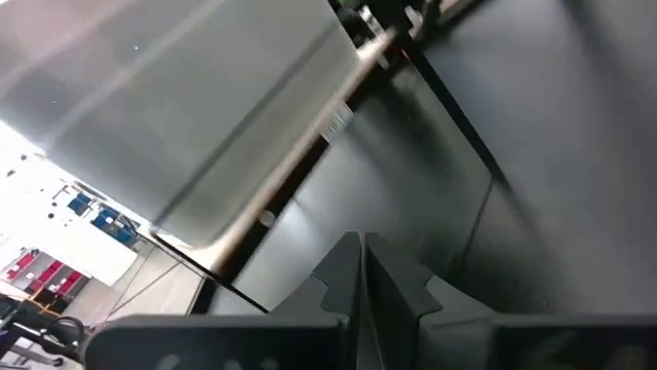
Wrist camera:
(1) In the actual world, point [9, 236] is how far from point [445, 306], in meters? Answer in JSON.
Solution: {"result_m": 5.94}
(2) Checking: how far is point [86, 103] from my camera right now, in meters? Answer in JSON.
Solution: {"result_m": 0.14}
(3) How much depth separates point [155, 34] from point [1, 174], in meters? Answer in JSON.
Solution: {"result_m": 4.06}
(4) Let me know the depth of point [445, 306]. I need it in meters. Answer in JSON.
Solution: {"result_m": 0.06}
